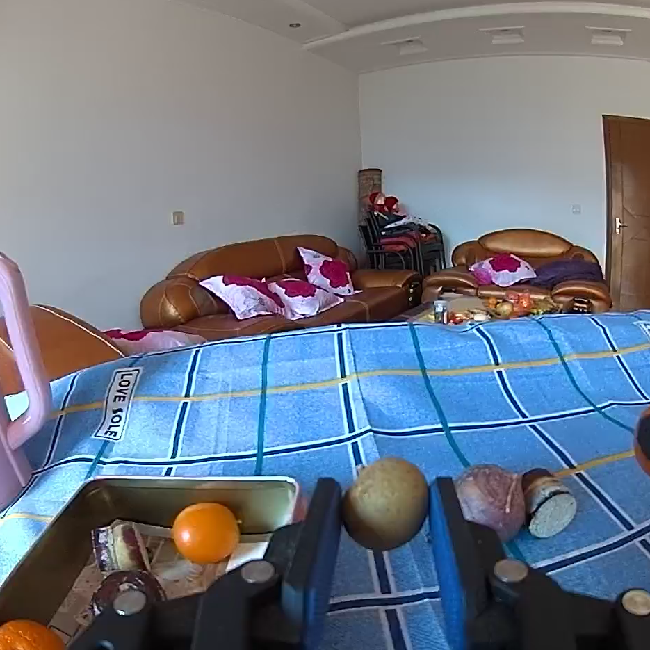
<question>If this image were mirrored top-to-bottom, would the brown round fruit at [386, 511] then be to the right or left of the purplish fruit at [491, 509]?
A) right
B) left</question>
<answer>B)</answer>
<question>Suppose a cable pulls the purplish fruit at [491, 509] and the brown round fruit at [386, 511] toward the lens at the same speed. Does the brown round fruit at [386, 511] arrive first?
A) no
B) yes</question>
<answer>B)</answer>
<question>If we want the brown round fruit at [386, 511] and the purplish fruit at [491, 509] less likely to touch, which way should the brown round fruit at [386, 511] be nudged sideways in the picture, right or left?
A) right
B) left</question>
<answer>B)</answer>
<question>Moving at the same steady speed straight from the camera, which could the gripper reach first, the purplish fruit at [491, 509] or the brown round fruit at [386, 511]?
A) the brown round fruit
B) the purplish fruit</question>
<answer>A)</answer>
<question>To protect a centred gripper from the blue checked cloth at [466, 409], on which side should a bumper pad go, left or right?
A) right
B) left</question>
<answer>A)</answer>
